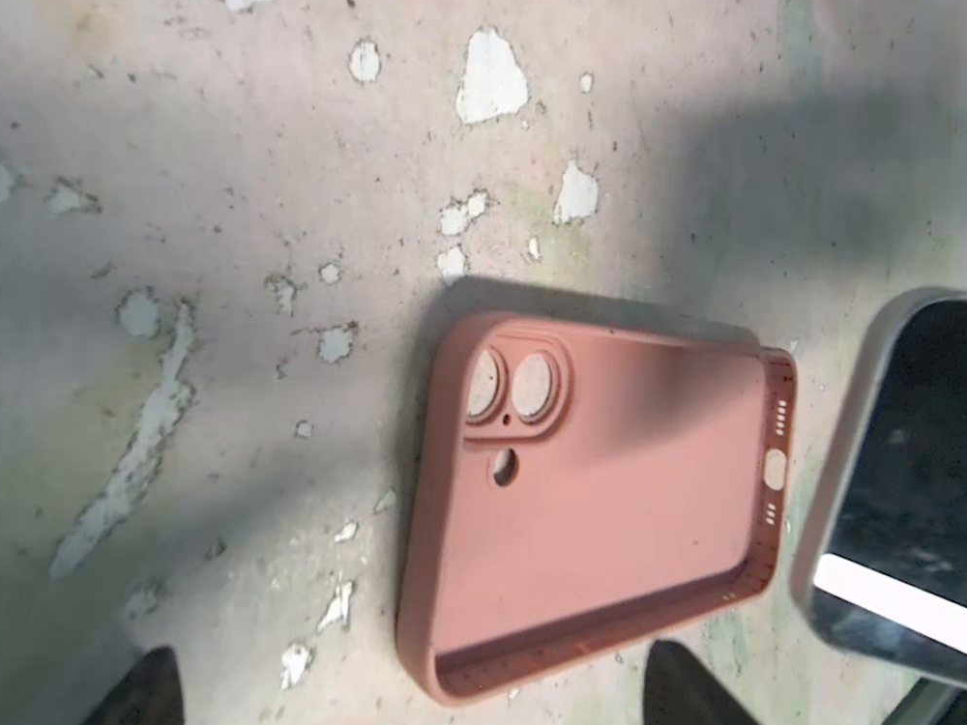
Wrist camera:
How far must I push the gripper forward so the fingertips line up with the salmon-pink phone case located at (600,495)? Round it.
Roughly 6 centimetres ahead of the tips.
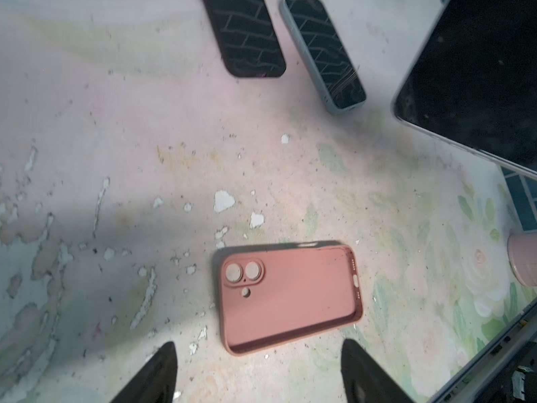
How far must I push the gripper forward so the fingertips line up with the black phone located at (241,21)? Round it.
Roughly 24 centimetres ahead of the tips.
